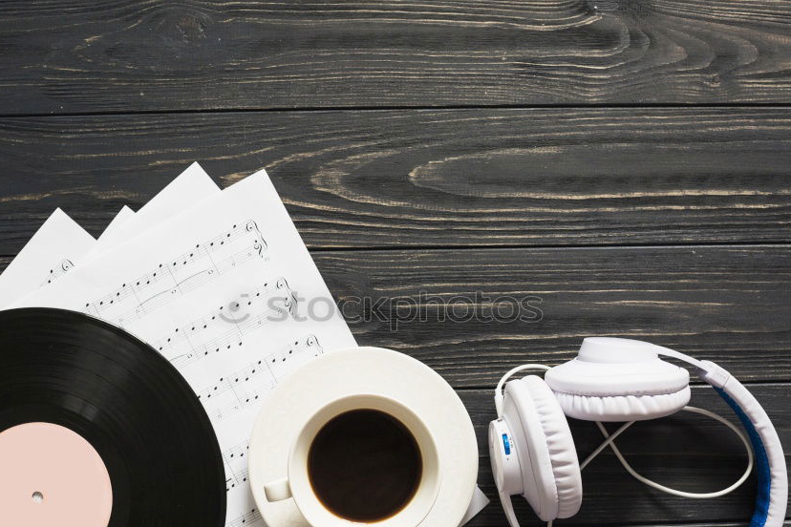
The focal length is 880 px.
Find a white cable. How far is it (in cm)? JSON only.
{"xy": [586, 461], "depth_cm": 61.1}
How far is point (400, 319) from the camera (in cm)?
61.1
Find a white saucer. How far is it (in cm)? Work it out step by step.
Position in the image: (349, 383)
Opposite edges: (247, 467), (475, 440)
Span in the image = √((475 − 247)² + (467 − 440)²) = 230 px
Actual span ≈ 15.1 cm
Depth = focal length × actual span ÷ span in the image = 880 × 15.1 ÷ 230 = 57.8 cm
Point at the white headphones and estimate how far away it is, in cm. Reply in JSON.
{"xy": [624, 400], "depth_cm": 54.2}
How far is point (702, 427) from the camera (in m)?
0.621
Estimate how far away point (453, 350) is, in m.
0.612
